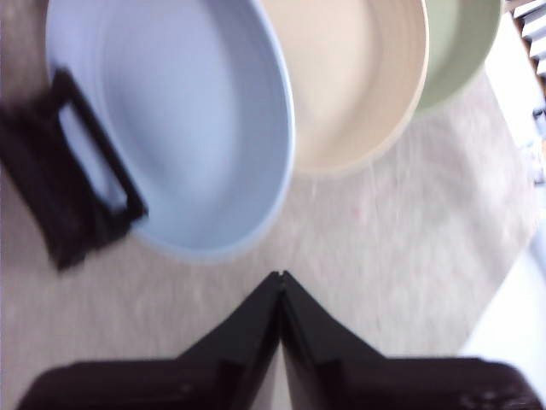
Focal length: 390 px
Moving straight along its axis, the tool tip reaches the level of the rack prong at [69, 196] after 14.8 centimetres.
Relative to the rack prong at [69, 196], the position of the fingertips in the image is lower.
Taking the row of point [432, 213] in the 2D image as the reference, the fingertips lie below it.
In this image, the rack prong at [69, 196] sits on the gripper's left.
